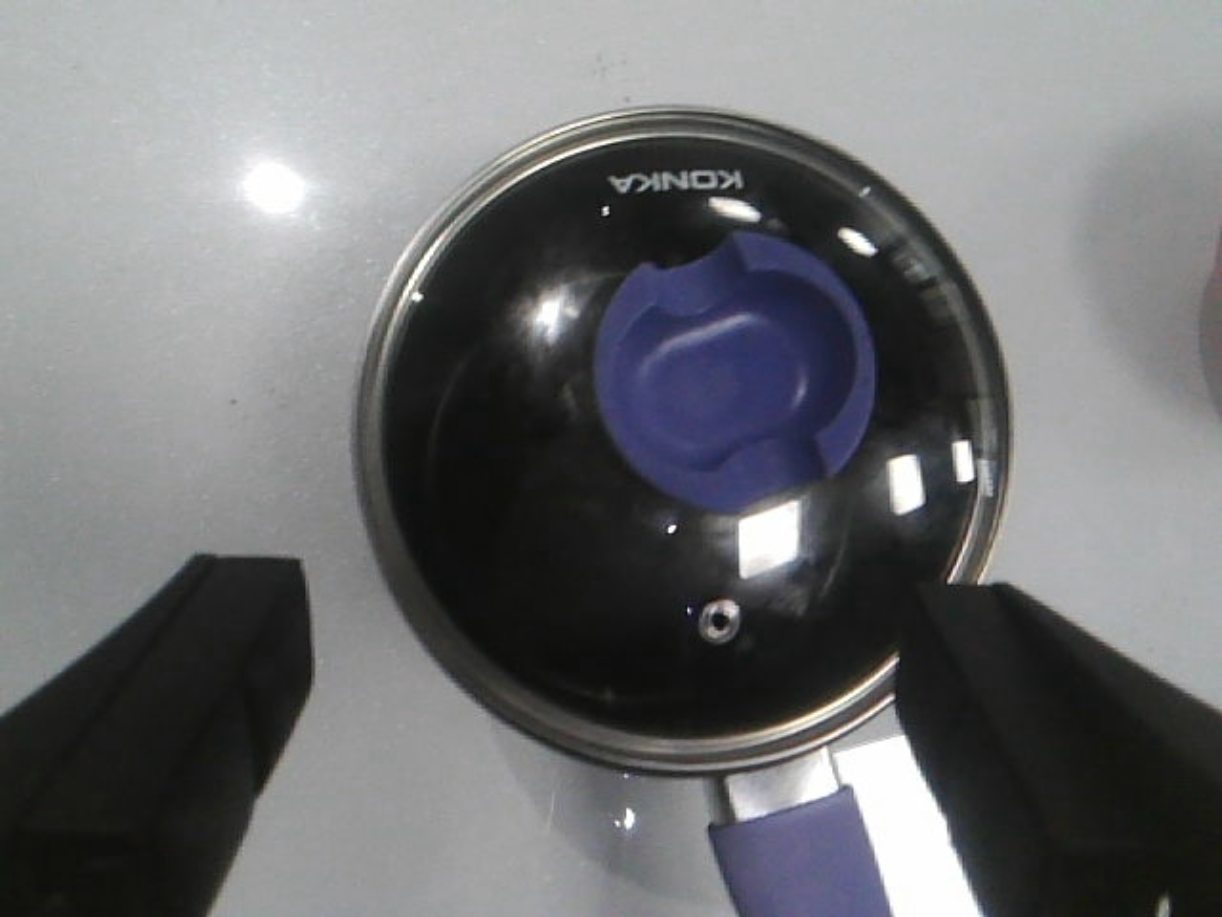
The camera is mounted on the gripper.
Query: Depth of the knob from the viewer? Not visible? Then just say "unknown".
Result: 7.8 in
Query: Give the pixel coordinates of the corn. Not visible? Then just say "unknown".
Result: unknown
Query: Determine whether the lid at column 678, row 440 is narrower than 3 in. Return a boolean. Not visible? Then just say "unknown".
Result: false
